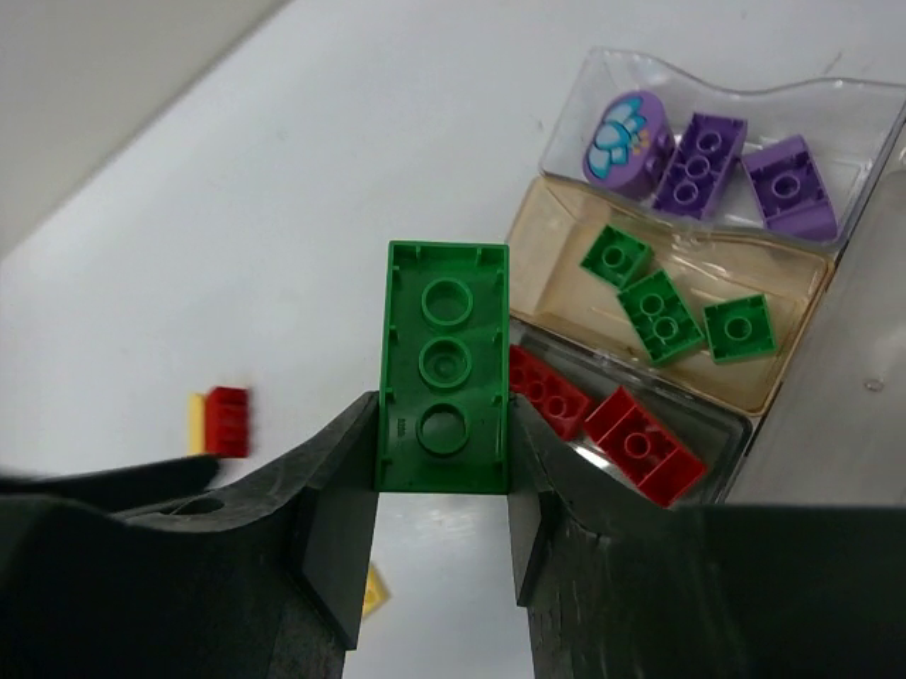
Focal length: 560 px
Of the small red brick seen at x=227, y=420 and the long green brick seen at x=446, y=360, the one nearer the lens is the long green brick.
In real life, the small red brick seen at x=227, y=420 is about 2.4 inches long.
